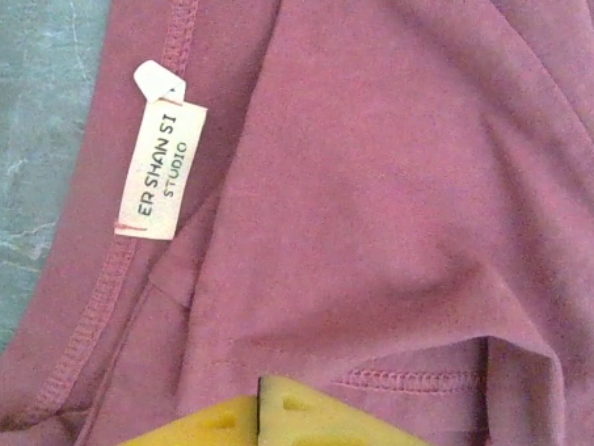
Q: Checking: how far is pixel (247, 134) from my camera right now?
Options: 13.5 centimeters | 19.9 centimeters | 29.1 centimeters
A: 13.5 centimeters
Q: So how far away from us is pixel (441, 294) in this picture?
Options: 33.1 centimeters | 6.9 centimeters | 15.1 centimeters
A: 15.1 centimeters
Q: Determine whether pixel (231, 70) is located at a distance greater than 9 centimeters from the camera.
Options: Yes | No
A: Yes
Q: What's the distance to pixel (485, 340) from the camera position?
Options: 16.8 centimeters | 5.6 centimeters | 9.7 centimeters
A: 16.8 centimeters
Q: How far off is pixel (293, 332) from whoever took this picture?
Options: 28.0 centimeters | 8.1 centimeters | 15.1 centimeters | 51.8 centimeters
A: 15.1 centimeters
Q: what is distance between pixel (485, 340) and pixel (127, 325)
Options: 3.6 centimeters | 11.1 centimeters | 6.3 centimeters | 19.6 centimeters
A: 11.1 centimeters
